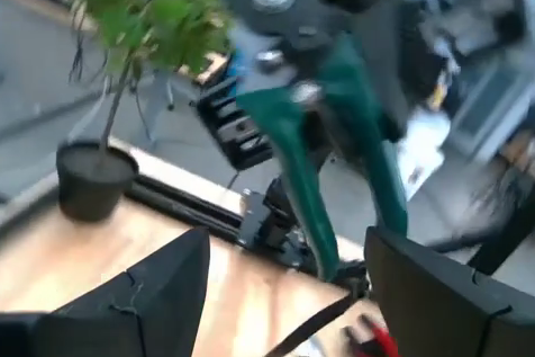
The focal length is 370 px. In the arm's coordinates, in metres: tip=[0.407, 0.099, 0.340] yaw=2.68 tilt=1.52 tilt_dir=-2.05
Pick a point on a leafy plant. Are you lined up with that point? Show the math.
Leafy plant: at (157, 15)
Going straight down, the gripper lands: below the picture
Gap right in the picture ≈ -0.137 m
Gap up in the picture ≈ 0.342 m
Picture right, in the arm's axes = (cos(yaw), sin(yaw)) = (cos(2.68), sin(2.68)) = (-0.895, 0.445)
Picture up, in the arm's axes = (-sin(yaw), cos(yaw)) = (-0.445, -0.895)
Move = gap right × picture right + gap up × picture up = -0.137 × (-0.895, 0.445) + 0.342 × (-0.445, -0.895) = (-0.030, -0.367) m
Goal = tip + move = (0.407, 0.099) + (-0.030, -0.367) = (0.377, -0.268) m
Distance to move = √((-0.030)² + (-0.367)²) = 0.368 m
Lined up (within 0.02 m)? 0.368 ≥ 0.02, so no
